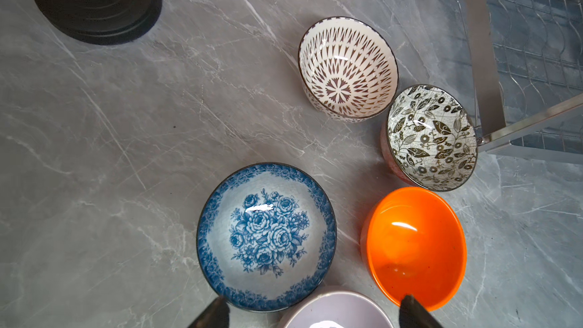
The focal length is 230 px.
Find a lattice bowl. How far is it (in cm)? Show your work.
Location: (346, 58)
Opposite edges: (302, 79), (395, 58)
Apparent size = √((395 - 302)² + (79 - 58)²) = 95 px
Actual size ≈ 10.8 cm
Distance from the camera = focal length × actual size / apparent size = 230 × 10.8 / 95 = 26.1 cm
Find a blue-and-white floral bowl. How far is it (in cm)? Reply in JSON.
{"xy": [268, 223], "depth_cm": 24.2}
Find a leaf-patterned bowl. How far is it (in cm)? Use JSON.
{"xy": [427, 140], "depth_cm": 30.0}
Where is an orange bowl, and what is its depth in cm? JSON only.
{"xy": [414, 247], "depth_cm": 26.1}
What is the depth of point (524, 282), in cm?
31.2
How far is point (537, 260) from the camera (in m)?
0.33
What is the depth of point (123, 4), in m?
0.24
